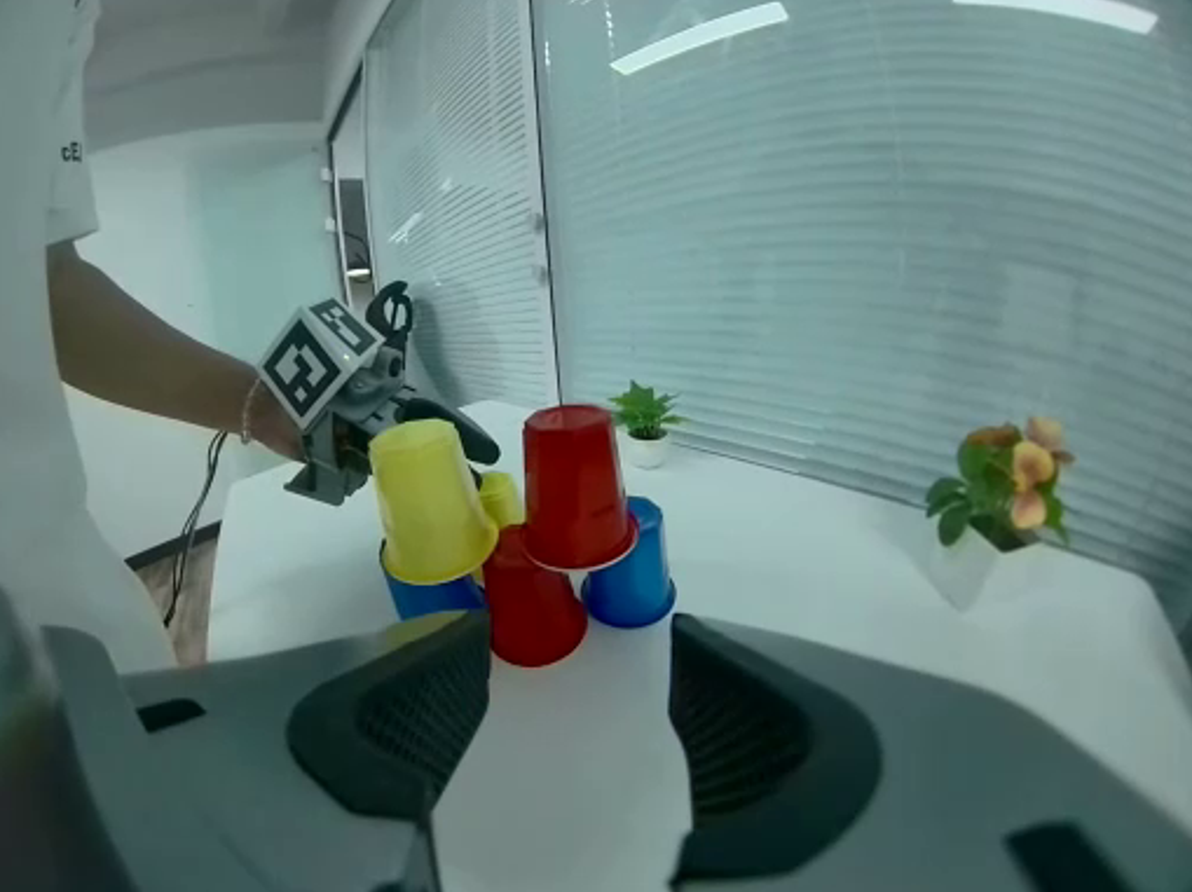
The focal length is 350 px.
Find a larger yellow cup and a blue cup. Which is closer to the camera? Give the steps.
Larger yellow cup: pixel (434, 499), depth ~ 17.1 cm
Blue cup: pixel (429, 598), depth ~ 20.1 cm
Depths: 17.1 < 20.1
Closer: larger yellow cup
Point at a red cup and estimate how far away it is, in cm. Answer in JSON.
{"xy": [577, 483], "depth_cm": 17.4}
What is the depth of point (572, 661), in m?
0.209
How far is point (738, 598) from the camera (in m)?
0.247
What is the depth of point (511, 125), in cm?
54.4
